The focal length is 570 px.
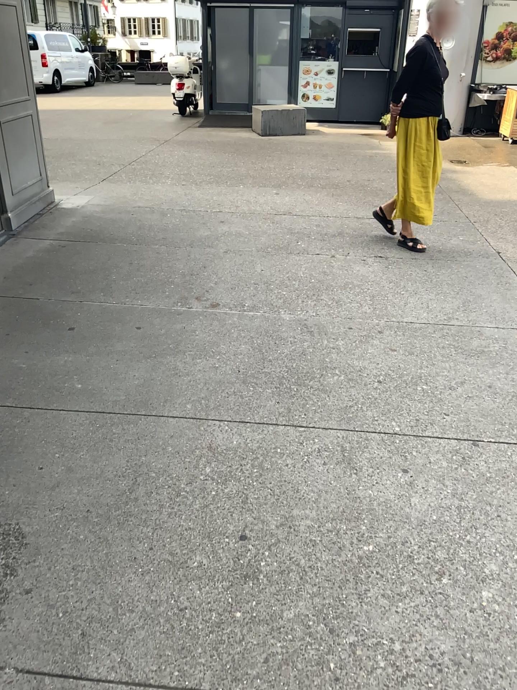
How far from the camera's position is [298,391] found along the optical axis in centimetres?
263

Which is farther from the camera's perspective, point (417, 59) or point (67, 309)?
point (417, 59)

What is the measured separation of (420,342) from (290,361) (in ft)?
2.44

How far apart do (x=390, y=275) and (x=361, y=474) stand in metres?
2.18

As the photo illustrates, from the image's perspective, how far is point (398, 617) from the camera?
62.3 inches

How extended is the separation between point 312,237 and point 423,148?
1.08 m

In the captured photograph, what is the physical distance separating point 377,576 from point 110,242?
3.51 meters

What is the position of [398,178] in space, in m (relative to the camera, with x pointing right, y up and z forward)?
(1.05, 1.18, 4.27)

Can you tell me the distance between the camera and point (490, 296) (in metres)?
3.69

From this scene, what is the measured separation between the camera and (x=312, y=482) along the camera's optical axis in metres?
2.08

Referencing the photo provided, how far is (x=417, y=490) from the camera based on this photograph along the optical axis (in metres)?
2.04

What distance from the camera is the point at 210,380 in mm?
2707

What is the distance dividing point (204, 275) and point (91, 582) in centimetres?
254

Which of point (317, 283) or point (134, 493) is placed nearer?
point (134, 493)

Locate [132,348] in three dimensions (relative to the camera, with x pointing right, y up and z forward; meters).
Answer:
(-0.65, -0.05, 2.99)

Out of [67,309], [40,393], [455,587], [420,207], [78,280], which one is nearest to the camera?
[455,587]

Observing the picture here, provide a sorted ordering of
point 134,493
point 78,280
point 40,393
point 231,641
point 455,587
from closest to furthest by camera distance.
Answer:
1. point 231,641
2. point 455,587
3. point 134,493
4. point 40,393
5. point 78,280

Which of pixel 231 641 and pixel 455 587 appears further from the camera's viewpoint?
pixel 455 587

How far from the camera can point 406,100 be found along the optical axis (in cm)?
402

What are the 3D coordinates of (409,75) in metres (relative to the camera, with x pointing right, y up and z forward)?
(1.05, 1.81, 3.96)

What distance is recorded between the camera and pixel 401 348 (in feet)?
9.94

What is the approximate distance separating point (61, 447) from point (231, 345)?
1.08 m

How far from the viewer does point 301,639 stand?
152 cm
